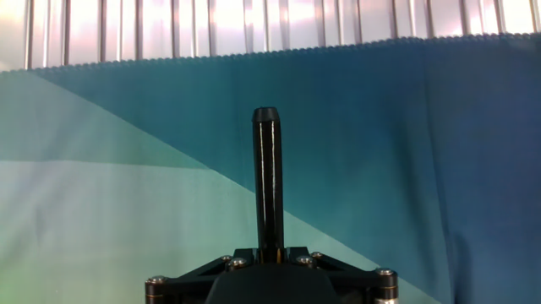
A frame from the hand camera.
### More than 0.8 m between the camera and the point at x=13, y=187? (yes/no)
No.

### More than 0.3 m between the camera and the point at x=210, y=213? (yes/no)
Yes.

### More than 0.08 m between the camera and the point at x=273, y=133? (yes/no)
Yes.

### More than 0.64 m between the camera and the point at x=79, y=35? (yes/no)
No.

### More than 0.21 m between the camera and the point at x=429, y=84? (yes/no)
Yes.

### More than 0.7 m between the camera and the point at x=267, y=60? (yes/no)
No.

